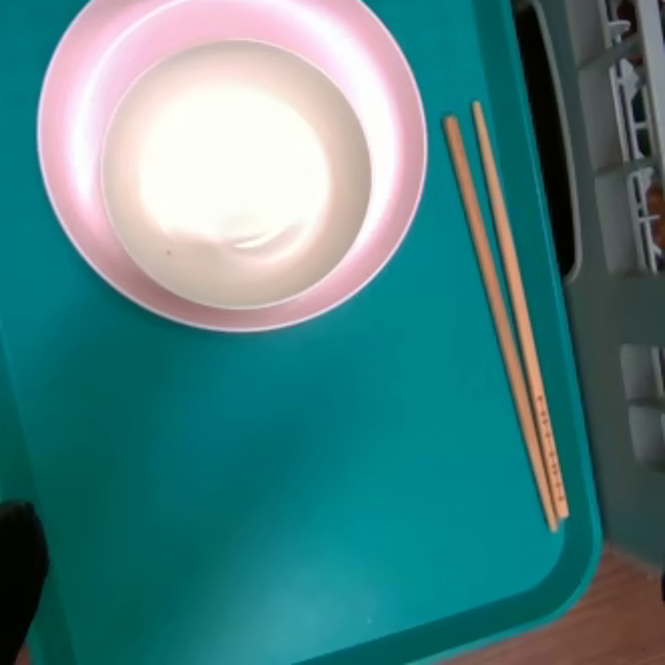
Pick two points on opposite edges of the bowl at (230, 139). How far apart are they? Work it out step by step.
True size: about 18.6 cm
Opposite edges: (39, 139), (424, 139)
Size in pixels = 424 - 39 = 385 px
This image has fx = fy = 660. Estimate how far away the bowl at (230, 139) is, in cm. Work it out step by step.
Distance = focal length * true size / size in pixels = 660 * 18.6 / 385 = 31.9 cm
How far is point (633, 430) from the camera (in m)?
0.33
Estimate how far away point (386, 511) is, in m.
0.36
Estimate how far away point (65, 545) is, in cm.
32.4
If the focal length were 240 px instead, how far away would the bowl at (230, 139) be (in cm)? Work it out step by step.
Distance = focal length * true size / size in pixels = 240 * 18.6 / 385 = 11.6 cm
